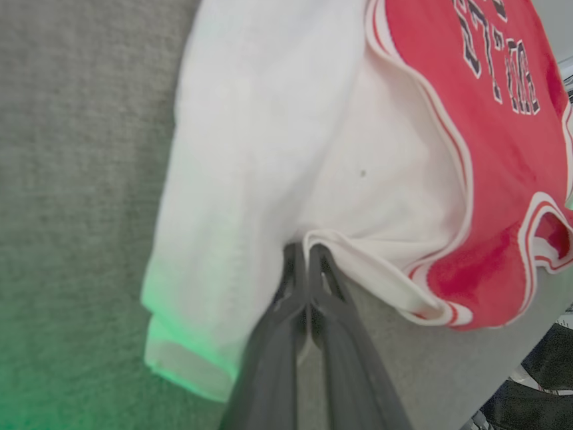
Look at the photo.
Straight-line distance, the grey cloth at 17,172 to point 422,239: 5.2in.
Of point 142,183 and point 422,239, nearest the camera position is point 142,183.
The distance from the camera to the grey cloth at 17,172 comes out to 2.8in.
